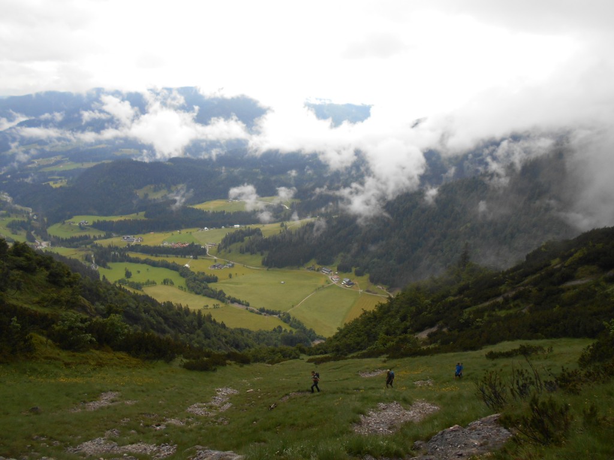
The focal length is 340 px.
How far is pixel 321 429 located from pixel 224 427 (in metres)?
8.02

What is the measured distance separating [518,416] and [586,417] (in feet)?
6.88

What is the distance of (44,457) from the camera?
16625 millimetres

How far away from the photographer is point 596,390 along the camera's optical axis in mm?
13422

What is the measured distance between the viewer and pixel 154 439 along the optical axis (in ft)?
66.2

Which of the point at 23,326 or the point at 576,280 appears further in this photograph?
the point at 576,280

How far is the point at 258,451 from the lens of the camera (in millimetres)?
13773

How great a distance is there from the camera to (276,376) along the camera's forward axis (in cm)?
4469

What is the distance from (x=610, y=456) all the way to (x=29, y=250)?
76.8m

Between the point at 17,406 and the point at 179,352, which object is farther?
the point at 179,352

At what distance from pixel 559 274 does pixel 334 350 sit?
4332 cm

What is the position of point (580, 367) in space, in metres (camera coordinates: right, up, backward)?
(15.24, -7.68, -18.86)

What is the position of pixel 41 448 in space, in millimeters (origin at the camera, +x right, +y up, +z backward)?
(-13647, -11216, -17344)

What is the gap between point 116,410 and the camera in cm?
2403

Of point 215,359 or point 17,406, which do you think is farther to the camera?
point 215,359

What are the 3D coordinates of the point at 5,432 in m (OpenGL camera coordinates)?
(-16.01, -10.76, -17.92)

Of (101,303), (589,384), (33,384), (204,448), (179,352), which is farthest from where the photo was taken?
(101,303)

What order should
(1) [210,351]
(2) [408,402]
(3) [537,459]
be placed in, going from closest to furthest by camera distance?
1. (3) [537,459]
2. (2) [408,402]
3. (1) [210,351]

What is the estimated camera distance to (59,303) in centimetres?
4984

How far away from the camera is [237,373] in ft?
147

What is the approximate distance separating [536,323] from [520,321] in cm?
373

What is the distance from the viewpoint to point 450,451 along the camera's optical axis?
1185 cm

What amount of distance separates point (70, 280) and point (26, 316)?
3054 cm
